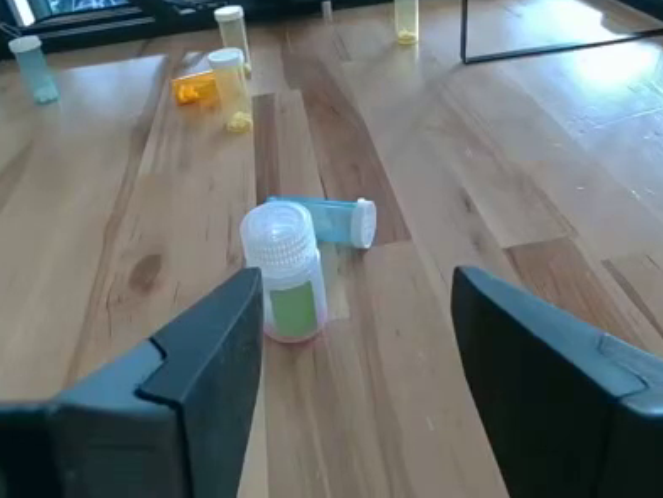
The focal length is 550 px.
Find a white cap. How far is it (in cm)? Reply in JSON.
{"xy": [275, 227], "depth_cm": 23.2}
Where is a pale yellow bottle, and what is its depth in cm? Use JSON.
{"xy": [226, 59], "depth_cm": 40.8}
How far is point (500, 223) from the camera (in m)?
0.311
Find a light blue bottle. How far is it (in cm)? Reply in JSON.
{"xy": [36, 73], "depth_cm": 53.4}
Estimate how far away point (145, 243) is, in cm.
33.5
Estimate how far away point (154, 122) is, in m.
0.474
